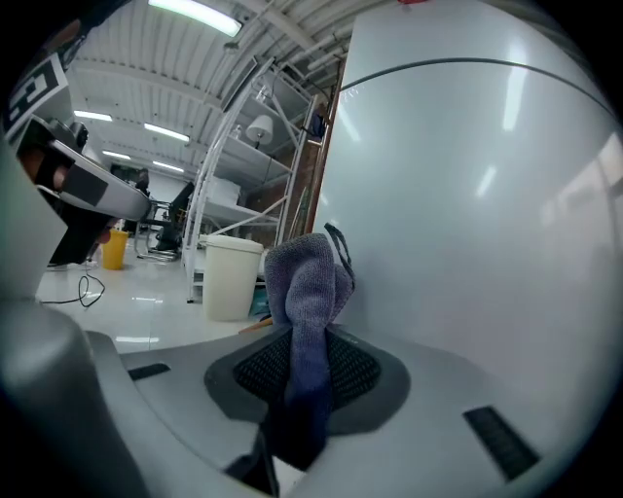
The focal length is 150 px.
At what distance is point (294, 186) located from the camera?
3.928ft

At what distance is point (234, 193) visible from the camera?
1125mm

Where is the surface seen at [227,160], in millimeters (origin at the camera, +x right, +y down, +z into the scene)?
(-646, -713, 948)

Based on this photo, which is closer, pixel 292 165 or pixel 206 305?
pixel 206 305

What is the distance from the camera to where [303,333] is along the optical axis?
9.1 centimetres

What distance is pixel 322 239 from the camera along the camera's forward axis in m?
0.11

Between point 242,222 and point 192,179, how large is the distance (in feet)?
22.66

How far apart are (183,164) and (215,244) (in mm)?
6275

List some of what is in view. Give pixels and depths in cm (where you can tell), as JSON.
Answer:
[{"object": "tall white smooth-sided fridge", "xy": [477, 195]}, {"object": "blue-grey knitted cloth", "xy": [304, 276], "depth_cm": 10.4}]

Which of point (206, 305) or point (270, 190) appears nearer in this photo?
point (206, 305)

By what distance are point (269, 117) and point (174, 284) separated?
145.7 cm

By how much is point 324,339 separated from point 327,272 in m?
0.05

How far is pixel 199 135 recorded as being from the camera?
266.9cm

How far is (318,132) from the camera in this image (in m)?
0.68

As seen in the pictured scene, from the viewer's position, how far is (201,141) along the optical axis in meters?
2.93

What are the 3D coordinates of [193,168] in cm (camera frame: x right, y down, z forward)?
(-448.3, -317.1, 431.0)

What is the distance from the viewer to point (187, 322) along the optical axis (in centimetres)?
50.6

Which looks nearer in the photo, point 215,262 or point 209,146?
point 215,262
